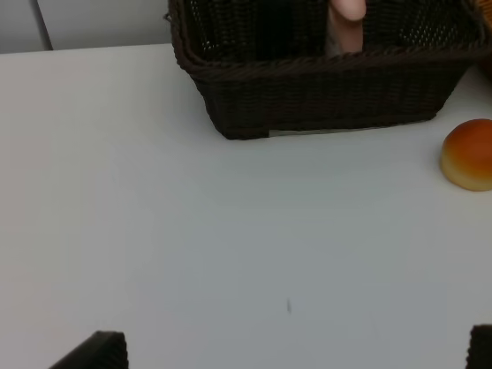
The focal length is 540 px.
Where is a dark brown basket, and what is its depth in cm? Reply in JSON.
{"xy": [330, 87], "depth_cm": 50.1}
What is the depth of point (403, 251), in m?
0.464
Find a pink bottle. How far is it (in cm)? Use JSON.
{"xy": [349, 17], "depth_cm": 52.2}
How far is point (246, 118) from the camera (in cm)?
52.2
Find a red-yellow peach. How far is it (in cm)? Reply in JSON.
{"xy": [477, 156], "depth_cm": 48.9}
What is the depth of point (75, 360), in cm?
9.7
